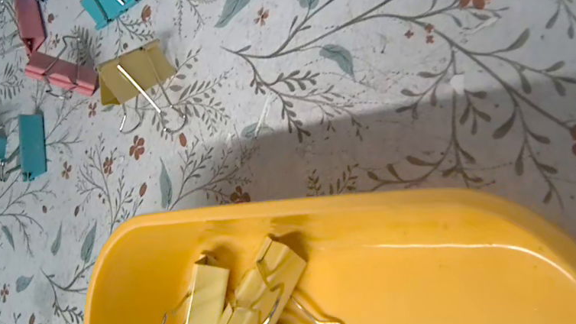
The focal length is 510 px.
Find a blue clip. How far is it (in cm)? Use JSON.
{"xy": [30, 123], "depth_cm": 45.7}
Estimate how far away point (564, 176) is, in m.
0.199
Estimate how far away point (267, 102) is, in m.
0.300
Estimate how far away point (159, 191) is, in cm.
35.1
